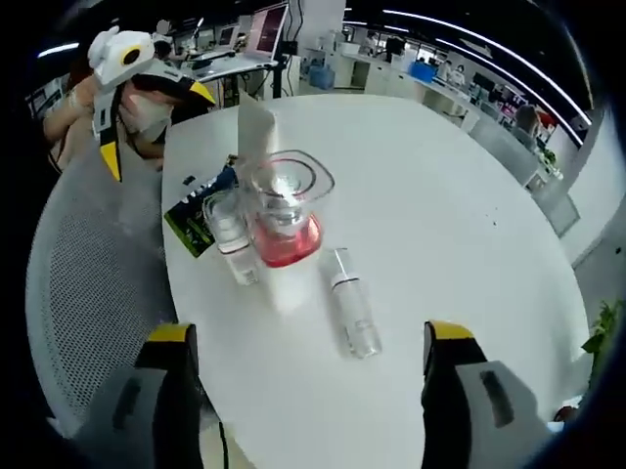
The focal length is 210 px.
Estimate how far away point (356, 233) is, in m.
0.28
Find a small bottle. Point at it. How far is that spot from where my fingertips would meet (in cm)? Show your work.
Where the fingertips would meet: pixel (328, 318), depth ≈ 12.8 cm
Small bottle: pixel (348, 297), depth ≈ 19.7 cm
Ahead = object depth - fingertip depth = 19.7 - 12.8 = 6.9 cm
Right of the fingertips ≈ 2.6 cm
Down from the fingertips ≈ 0.8 cm
Total distance = √(ahead² + right² + down²) = √(6.9² + 2.6² + 0.8²) = 7.4 cm
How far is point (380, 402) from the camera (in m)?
0.15
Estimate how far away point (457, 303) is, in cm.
22.3
